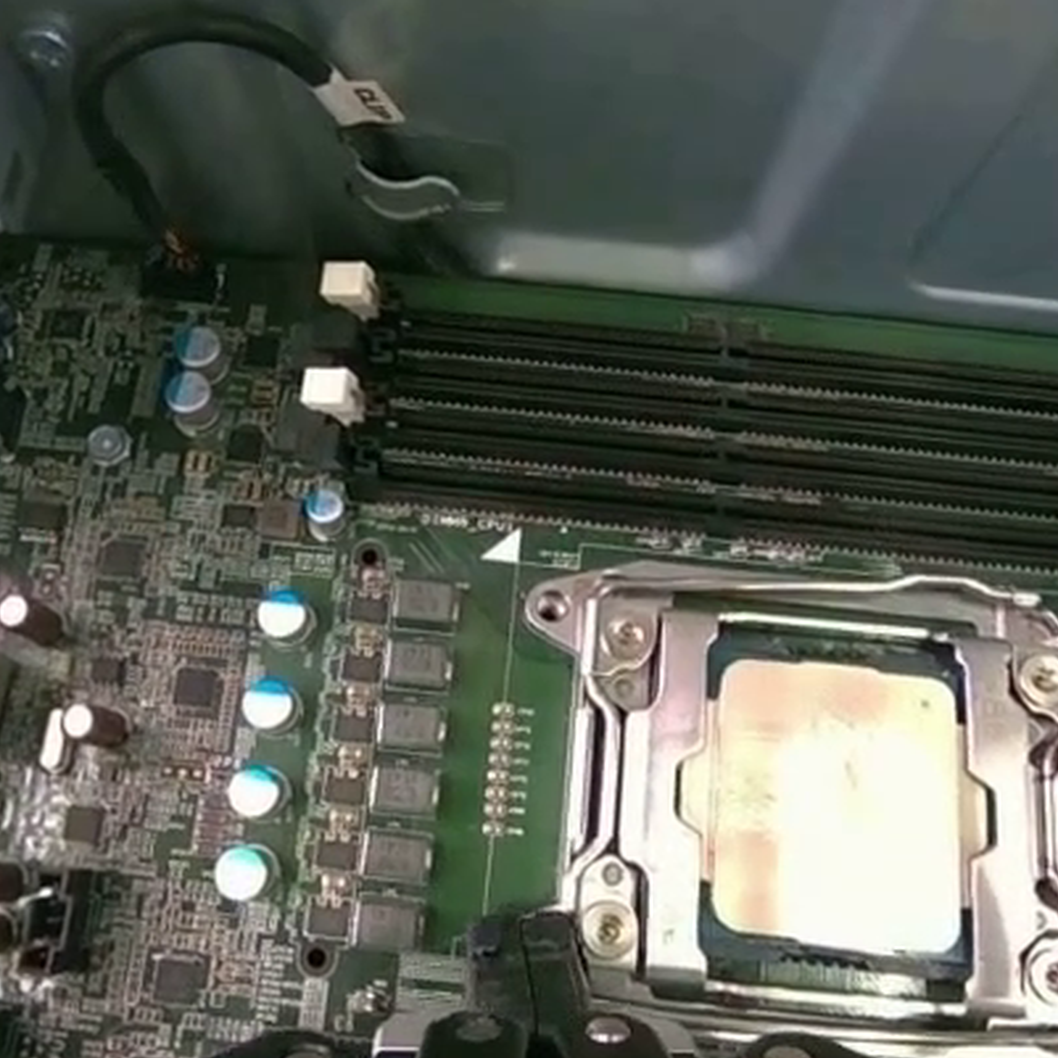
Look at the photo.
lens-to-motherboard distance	17.6 centimetres
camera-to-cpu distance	16.4 centimetres
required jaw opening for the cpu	4.4 centimetres
